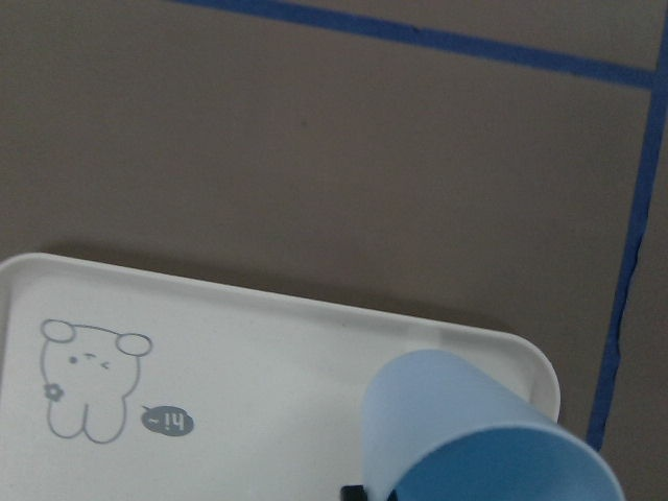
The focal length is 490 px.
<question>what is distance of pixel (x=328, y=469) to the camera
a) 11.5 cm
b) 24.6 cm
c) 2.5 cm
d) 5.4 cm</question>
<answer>b</answer>
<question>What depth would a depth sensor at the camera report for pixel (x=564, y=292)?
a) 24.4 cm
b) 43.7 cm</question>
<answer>a</answer>
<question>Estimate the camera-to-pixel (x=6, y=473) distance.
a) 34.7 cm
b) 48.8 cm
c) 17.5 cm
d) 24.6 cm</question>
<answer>d</answer>
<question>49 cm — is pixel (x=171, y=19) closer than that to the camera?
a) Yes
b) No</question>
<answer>a</answer>
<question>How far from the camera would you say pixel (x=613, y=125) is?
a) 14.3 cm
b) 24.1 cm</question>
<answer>b</answer>
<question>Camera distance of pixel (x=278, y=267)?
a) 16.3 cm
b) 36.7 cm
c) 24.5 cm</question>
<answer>c</answer>
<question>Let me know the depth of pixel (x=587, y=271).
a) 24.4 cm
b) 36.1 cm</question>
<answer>a</answer>
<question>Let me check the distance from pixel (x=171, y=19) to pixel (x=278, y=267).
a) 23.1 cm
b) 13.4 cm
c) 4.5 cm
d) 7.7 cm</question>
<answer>b</answer>
